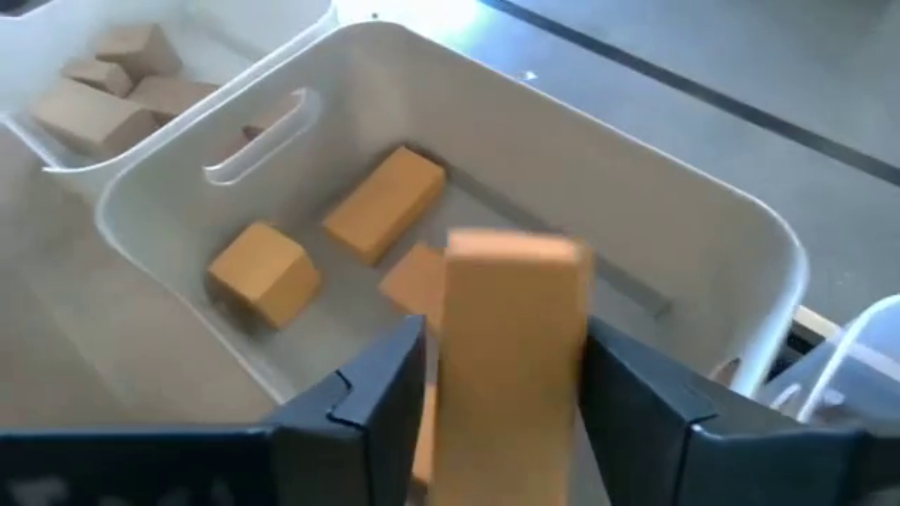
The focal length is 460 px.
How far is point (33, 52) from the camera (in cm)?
26.2
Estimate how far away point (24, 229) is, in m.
0.245
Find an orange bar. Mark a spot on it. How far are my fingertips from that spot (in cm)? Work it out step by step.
Where the fingertips would meet: pixel (503, 332), depth ≈ 10.9 cm
Orange bar: pixel (513, 350), depth ≈ 8.9 cm
Forward = object depth - fingertip depth = 8.9 - 10.9 = -2.0 cm
Right of the fingertips ≈ 0.0 cm
Down from the fingertips ≈ 0.0 cm
Distance = √(forward² + right² + down²) = √((-2.0)² + 0.0² + 0.0²) = 2.0 cm
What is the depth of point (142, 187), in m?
0.158
